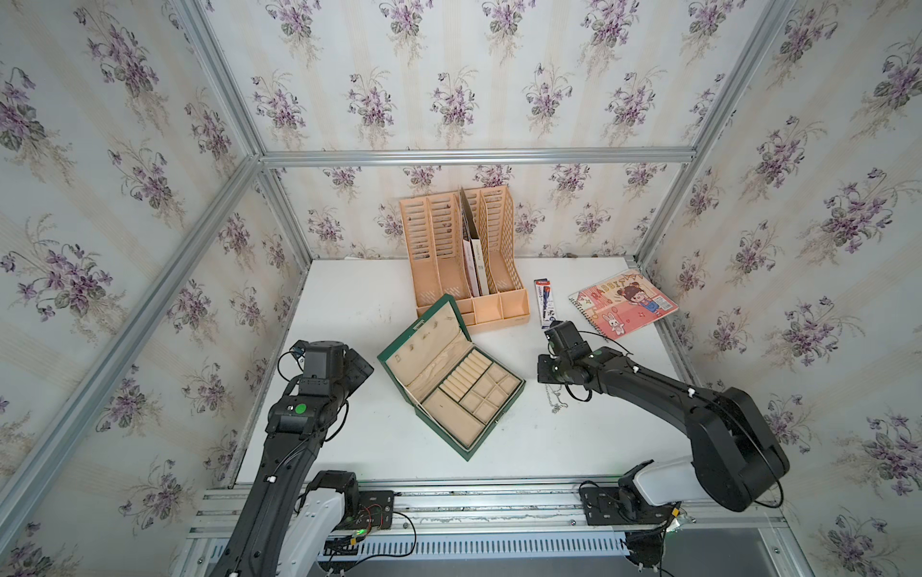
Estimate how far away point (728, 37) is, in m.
0.79
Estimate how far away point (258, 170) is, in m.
0.93
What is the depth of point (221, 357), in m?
0.80
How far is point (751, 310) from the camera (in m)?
0.84
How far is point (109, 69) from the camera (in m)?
0.57
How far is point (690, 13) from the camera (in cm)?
75.6
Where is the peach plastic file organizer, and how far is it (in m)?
(433, 229), 1.131 m
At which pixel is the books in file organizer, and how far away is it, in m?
(475, 258), 0.902 m
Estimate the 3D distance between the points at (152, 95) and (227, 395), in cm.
64.8
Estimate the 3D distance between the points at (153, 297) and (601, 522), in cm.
96.5
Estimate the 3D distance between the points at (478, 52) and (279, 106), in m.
0.51
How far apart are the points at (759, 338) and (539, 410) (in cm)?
53.7
